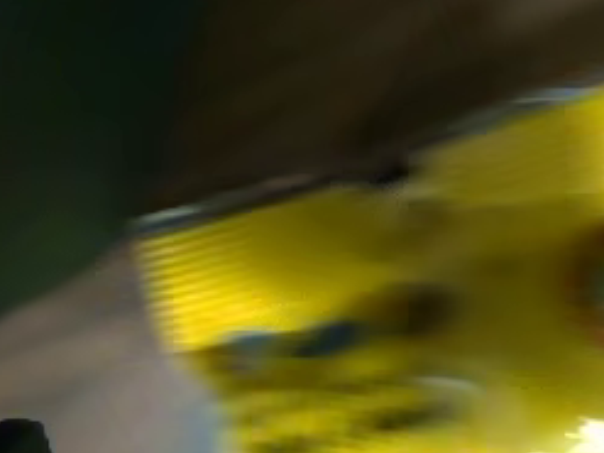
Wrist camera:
<question>Depth estimate for point (443, 192), please. No need to be exact.</question>
<answer>Depth: 130mm.</answer>
<question>From this vantage point, how far off is point (272, 405)? No need to be exact.</question>
<answer>137mm, roughly.</answer>
<question>is point (50, 422) more distant from the lens than point (299, 202)
(Y/N)</question>
<answer>Y</answer>
<question>What is the Euclidean distance between point (299, 202) and point (50, 422)? No need to be exact.</question>
<answer>That's roughly 67mm.</answer>
